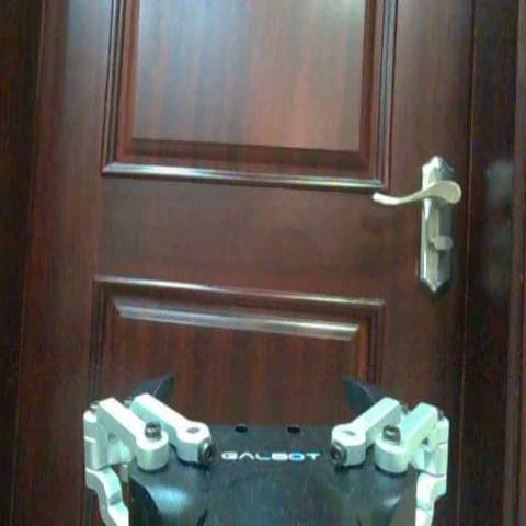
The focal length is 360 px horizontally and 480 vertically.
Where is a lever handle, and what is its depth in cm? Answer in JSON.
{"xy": [445, 192], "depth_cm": 48.0}
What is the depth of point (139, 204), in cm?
55.8
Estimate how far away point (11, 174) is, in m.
0.522
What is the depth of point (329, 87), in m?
0.543
